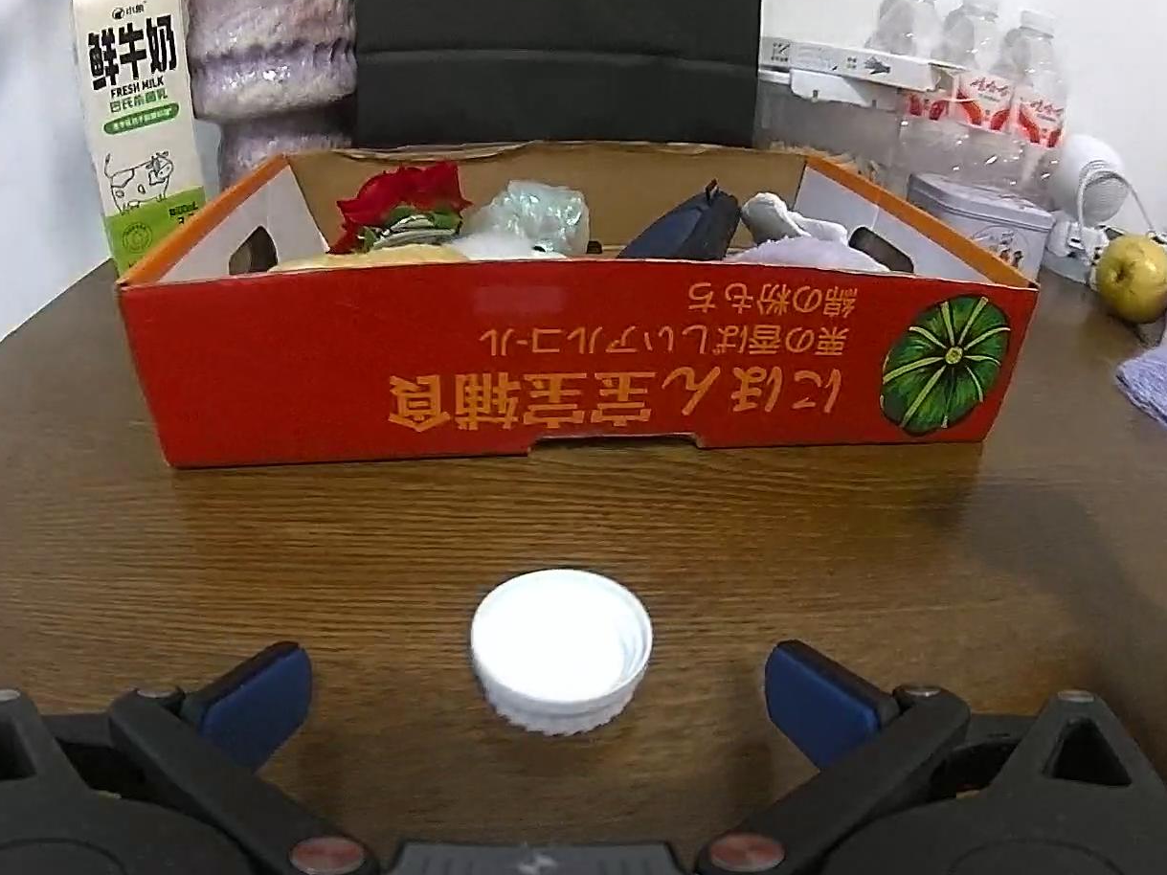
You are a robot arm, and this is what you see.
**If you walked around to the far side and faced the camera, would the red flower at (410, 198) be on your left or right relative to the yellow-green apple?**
right

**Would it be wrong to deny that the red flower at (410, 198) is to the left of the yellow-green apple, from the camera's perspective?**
yes

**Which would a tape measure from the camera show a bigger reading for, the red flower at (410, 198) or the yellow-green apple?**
the yellow-green apple

